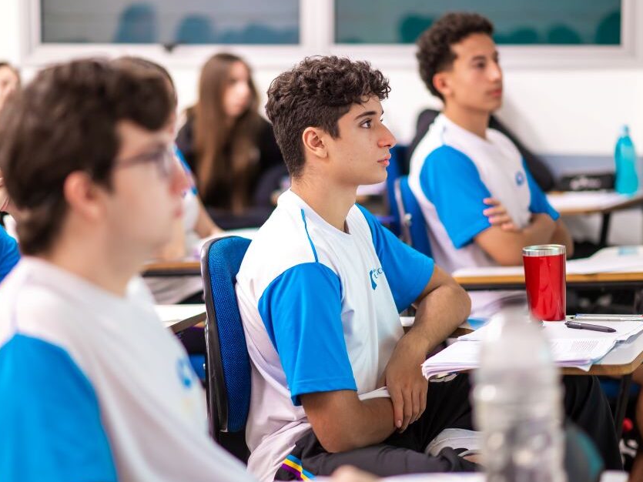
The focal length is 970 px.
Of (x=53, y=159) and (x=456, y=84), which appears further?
(x=456, y=84)

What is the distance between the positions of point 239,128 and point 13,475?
4.44m

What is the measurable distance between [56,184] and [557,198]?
3.76 m

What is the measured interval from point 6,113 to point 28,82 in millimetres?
44

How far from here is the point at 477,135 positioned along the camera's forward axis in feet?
11.0

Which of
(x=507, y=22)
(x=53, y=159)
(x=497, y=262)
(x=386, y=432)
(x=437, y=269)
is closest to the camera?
(x=53, y=159)

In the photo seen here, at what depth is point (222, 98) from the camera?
5.32 m

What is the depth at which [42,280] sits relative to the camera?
3.54 feet

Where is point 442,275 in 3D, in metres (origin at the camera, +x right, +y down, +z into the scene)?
(0.29, 0.08, 2.34)

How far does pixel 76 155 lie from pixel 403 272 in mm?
1316

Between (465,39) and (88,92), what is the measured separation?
2.58m

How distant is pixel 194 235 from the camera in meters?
3.91

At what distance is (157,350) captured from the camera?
1.14m

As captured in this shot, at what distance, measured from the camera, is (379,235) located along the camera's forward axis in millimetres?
2260

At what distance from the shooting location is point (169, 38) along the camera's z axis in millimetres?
5800

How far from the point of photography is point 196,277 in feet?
12.0

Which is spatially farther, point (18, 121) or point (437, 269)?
point (437, 269)

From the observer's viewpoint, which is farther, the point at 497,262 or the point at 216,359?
the point at 497,262

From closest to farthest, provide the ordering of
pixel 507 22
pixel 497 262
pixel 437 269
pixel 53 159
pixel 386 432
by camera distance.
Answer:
pixel 53 159
pixel 386 432
pixel 437 269
pixel 497 262
pixel 507 22

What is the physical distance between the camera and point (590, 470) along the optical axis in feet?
3.60

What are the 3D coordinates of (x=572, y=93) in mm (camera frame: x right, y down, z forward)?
(1332, -783, 5156)

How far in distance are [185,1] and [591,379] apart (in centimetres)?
428

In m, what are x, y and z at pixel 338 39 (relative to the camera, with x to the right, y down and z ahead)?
(0.10, -1.17, 5.63)
